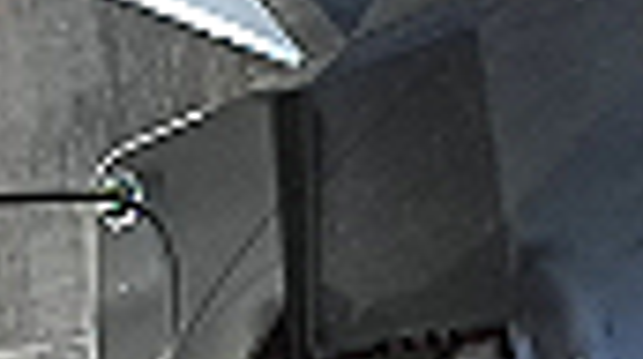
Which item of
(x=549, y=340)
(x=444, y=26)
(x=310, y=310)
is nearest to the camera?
(x=549, y=340)

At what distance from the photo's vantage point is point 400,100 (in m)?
0.55

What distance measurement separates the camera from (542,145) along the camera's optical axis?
0.43 metres

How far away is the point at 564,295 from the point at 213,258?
302 mm

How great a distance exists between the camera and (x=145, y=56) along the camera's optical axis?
103.1cm

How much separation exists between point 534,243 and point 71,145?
0.88m

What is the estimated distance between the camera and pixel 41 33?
115.8cm

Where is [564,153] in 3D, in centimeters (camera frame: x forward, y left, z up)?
(42.0, -16.2, 1.8)

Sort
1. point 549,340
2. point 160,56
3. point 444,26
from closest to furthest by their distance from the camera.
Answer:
point 549,340, point 444,26, point 160,56

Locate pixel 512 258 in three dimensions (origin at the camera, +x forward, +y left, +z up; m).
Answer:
(0.428, -0.129, -0.053)

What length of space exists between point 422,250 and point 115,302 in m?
0.30

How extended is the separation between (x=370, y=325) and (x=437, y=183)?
4.81 inches

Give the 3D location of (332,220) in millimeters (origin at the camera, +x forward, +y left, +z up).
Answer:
(552, -11, -35)

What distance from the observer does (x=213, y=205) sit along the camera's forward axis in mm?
588

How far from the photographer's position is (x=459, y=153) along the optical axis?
50.0 cm

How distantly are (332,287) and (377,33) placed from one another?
1.335 feet

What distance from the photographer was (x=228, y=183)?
0.58 m

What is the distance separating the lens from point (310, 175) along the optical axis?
22.62 inches

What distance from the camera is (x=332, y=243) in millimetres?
545

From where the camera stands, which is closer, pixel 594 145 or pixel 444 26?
pixel 594 145

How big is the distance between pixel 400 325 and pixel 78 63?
818 mm

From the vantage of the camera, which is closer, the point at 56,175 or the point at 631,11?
the point at 631,11

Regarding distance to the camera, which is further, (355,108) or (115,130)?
(115,130)
